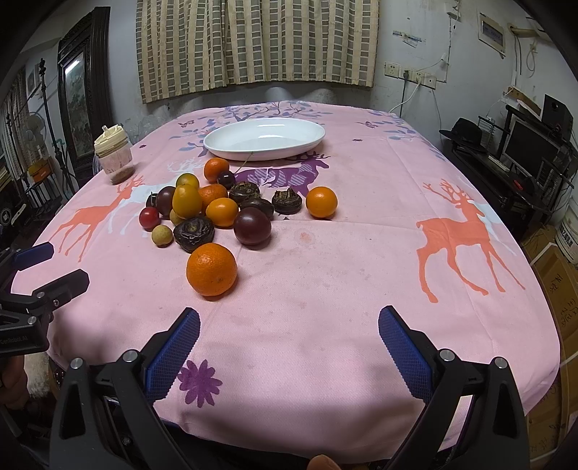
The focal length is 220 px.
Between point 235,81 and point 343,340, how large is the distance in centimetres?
129.6

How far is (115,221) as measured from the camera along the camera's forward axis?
0.899 feet

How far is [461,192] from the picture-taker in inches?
11.92

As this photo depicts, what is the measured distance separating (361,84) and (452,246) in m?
1.080

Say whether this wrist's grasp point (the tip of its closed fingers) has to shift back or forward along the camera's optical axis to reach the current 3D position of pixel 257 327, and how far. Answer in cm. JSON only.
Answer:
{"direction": "forward", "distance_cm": 3.3}

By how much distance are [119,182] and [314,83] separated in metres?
1.127

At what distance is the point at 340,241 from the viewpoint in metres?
0.233

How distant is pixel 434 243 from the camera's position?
0.744 ft

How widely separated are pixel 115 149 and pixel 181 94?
106.7 centimetres

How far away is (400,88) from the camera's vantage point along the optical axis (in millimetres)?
935

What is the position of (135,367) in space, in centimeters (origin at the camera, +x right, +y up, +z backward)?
(-5.6, -4.4, -5.7)

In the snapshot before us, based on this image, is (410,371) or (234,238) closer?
(410,371)

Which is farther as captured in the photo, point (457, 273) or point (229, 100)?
point (229, 100)

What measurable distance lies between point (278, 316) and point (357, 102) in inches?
51.90

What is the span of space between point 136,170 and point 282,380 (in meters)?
0.525

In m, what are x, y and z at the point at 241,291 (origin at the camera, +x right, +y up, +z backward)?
(-0.043, -0.039, -0.190)

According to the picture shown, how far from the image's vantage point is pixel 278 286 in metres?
0.193

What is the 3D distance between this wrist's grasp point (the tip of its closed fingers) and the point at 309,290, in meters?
0.063

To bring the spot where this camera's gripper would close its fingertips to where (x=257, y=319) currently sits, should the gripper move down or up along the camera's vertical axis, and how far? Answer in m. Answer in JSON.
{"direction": "down", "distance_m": 0.021}

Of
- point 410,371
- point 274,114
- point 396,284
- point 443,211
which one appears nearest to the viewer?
point 410,371

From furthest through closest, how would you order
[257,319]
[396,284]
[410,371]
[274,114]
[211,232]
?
[274,114]
[211,232]
[396,284]
[257,319]
[410,371]

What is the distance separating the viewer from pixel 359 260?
21.4 cm

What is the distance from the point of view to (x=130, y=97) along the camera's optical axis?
3.348 feet

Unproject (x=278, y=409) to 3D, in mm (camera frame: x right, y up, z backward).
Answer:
(-7, -103, -114)

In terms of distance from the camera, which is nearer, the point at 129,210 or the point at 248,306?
the point at 248,306

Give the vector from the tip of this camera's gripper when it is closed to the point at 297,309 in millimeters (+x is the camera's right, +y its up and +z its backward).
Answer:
(5, -14, -46)

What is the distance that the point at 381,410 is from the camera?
0.109 metres
